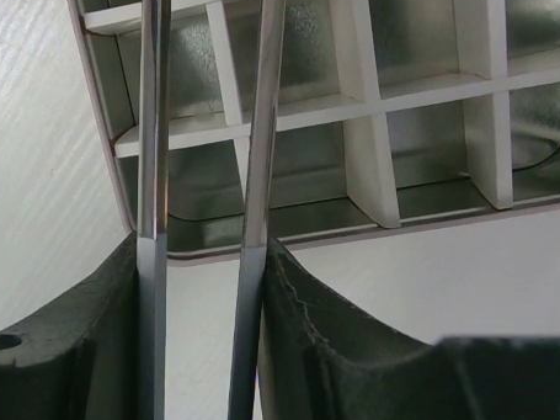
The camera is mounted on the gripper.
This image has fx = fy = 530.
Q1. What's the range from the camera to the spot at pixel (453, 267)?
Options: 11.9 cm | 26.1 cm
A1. 26.1 cm

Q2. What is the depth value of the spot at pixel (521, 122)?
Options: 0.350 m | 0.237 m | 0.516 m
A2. 0.237 m

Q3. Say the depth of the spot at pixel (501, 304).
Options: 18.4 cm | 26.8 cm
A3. 26.8 cm

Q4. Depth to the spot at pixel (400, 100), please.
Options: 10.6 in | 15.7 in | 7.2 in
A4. 7.2 in

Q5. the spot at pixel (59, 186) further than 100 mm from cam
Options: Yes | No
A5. Yes

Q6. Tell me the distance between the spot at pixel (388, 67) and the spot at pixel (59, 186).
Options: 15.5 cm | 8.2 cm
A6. 15.5 cm

